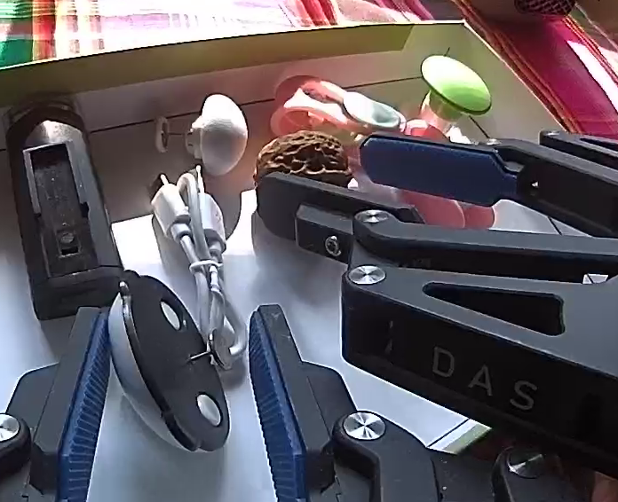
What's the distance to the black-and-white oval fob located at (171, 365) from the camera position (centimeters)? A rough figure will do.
12 centimeters

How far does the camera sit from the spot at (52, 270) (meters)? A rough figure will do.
0.13 meters

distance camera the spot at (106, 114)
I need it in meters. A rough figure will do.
0.17 meters

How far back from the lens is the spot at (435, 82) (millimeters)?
213 millimeters

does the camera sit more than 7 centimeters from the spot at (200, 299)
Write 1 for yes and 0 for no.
1

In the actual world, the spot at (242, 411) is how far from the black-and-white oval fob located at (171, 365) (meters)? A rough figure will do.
0.03 meters

